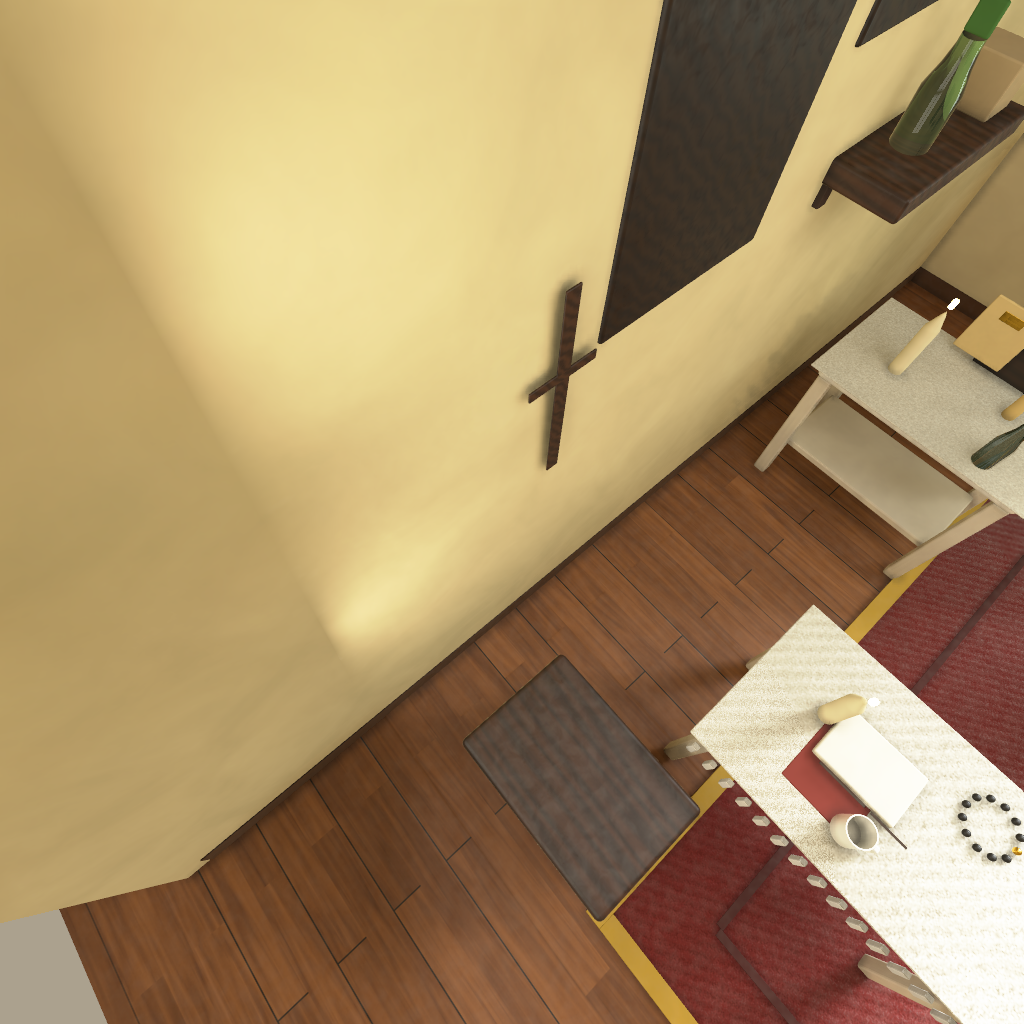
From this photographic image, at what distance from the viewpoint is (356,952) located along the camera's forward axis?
80.75 inches

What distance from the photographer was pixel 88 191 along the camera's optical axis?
1.592 feet

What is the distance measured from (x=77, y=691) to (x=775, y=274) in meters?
2.04

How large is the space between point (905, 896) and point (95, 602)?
2.11 m

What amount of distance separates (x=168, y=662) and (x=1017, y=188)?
4135 millimetres

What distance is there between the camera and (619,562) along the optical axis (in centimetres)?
271.7

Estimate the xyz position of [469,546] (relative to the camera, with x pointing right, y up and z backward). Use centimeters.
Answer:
(-12.3, -10.0, -168.2)

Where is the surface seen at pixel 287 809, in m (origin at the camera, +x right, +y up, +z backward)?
(-0.873, -1.156, -2.251)

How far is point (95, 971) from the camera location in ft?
6.64

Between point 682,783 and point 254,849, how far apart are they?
166.6 centimetres

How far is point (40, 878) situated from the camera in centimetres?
133.1

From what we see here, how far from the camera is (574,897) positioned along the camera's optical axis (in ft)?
6.98

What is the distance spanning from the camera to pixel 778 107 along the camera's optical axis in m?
1.10

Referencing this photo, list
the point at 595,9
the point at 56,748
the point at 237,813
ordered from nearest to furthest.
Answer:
the point at 595,9 < the point at 56,748 < the point at 237,813

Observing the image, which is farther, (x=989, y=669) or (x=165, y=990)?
(x=989, y=669)

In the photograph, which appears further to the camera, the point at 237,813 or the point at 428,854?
the point at 428,854

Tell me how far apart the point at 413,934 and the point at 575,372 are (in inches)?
80.34

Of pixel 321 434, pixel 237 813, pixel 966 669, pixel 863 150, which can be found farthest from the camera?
pixel 966 669

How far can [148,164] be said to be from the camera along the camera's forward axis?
500 millimetres

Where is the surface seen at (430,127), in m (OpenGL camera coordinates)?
(-0.092, 0.435, -0.656)

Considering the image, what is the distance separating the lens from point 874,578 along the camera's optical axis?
268.8cm

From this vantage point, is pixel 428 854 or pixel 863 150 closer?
pixel 863 150

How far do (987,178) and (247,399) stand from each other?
387.4 centimetres
